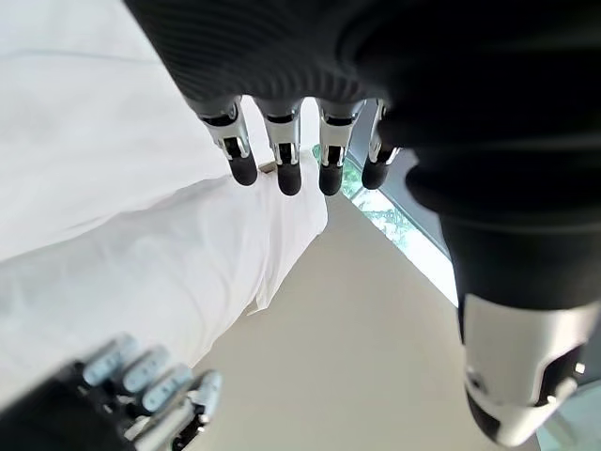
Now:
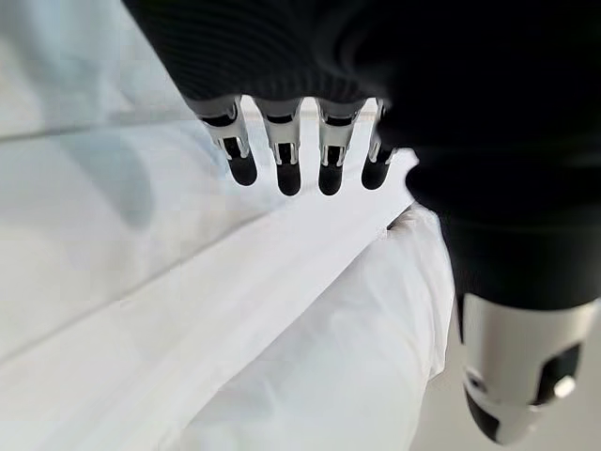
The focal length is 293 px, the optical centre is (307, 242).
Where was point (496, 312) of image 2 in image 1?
on the gripper
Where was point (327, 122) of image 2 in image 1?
on the gripper
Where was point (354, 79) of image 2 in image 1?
on the gripper
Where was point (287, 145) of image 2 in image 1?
on the gripper
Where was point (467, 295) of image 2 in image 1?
on the gripper
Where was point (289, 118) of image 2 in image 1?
on the gripper
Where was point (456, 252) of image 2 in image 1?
on the gripper
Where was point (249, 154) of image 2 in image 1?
on the gripper
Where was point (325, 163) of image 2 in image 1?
on the gripper
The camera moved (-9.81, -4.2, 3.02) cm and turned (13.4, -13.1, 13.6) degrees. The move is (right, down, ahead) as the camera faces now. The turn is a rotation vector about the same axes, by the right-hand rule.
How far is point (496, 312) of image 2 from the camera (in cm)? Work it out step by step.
In image 1: it moves with the camera, so can't triangulate
Depth ≈ 6.5 cm
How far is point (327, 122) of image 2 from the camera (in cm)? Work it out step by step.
In image 1: it moves with the camera, so can't triangulate
Depth ≈ 14.2 cm
